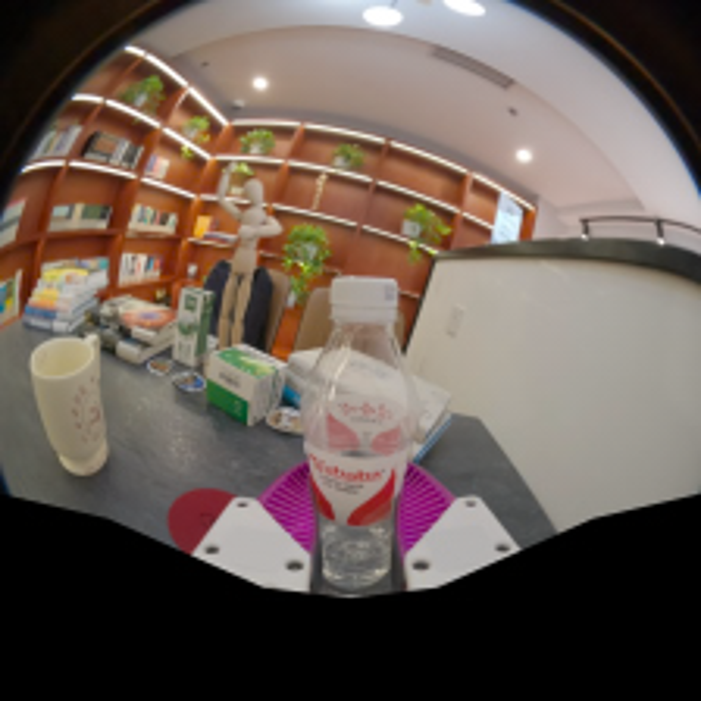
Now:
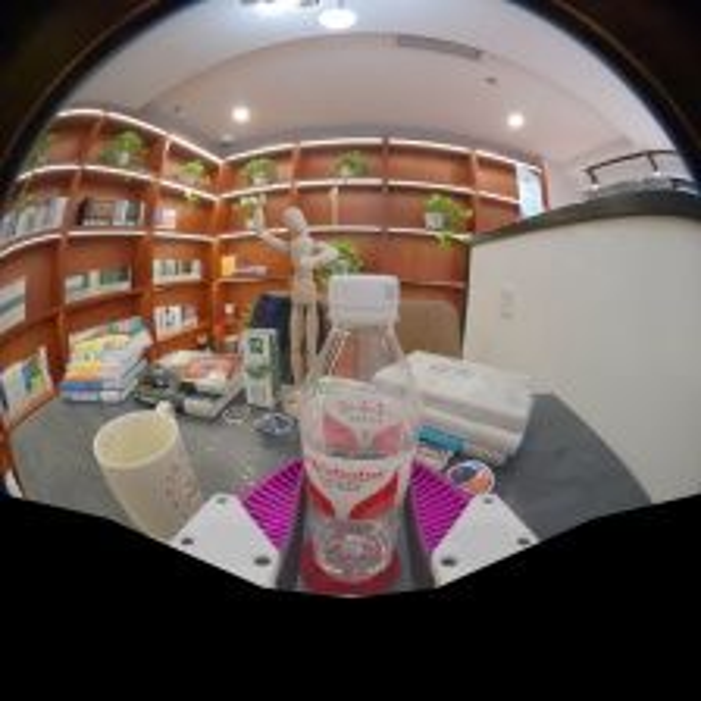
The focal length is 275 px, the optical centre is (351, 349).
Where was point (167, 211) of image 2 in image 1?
[161, 160]
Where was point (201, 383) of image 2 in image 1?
[137, 330]
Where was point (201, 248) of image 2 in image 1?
[181, 204]
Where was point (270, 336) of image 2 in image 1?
[204, 297]
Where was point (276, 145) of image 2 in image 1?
[283, 121]
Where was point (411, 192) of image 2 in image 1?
[397, 197]
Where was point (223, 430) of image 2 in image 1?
[143, 377]
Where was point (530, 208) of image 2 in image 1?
[503, 236]
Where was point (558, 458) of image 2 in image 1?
[464, 481]
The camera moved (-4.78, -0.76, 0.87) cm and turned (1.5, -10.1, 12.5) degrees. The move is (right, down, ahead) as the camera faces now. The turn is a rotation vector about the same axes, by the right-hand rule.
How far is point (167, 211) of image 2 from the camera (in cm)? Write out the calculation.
Match in image 1: (161, 160)
Lens distortion: too large to triangulate
Estimated depth ≈ 160.1 cm
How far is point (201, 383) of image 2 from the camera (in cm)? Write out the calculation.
Match in image 1: (137, 330)
Lens distortion: too large to triangulate
Estimated depth ≈ 42.7 cm
